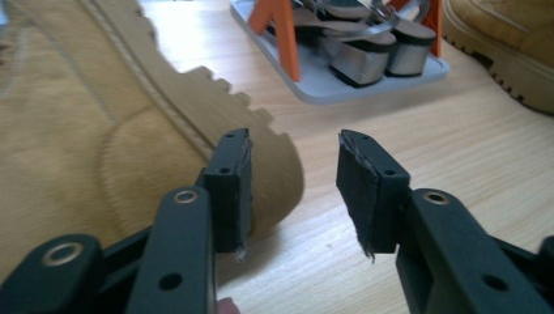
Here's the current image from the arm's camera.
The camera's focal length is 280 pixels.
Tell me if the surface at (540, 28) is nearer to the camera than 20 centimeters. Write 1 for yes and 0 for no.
0
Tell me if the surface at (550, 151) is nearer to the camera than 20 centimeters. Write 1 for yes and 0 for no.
0
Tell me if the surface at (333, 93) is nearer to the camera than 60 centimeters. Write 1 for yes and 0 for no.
1
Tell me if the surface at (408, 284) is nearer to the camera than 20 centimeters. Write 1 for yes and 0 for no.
1
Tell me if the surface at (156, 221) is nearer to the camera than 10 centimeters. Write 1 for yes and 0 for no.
1
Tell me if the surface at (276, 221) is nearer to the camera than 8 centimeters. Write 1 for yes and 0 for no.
0
